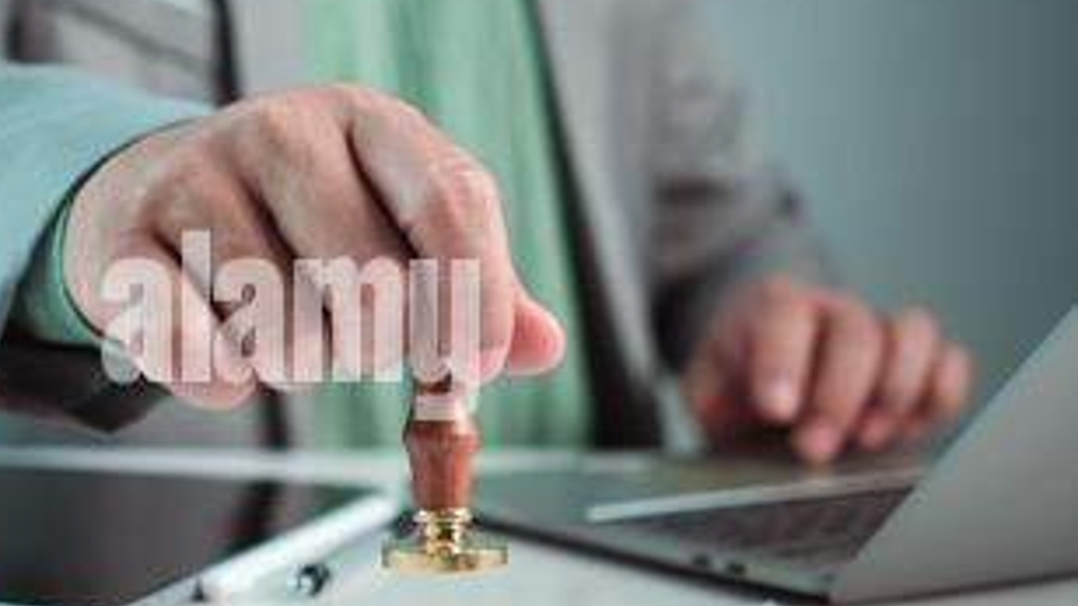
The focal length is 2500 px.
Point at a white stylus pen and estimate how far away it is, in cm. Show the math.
Location: (295, 548)
Opposite edges: (201, 593), (397, 502)
Apparent span = sqrt((397 - 201)**2 + (593 - 502)**2) = 216 px
Actual span ~ 5.6 cm
Depth = focal length * actual span / apparent span = 2500 * 5.6 / 216 = 64.8 cm
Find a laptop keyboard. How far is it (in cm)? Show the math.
Location: (785, 527)
Opposite edges: (628, 523), (890, 513)
Apparent span = sqrt((890 - 628)**2 + (523 - 513)**2) = 262 px
Actual span ~ 7.0 cm
Depth = focal length * actual span / apparent span = 2500 * 7.0 / 262 = 66.8 cm
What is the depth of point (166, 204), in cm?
54.7
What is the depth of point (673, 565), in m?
0.653
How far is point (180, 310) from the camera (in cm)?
54.4
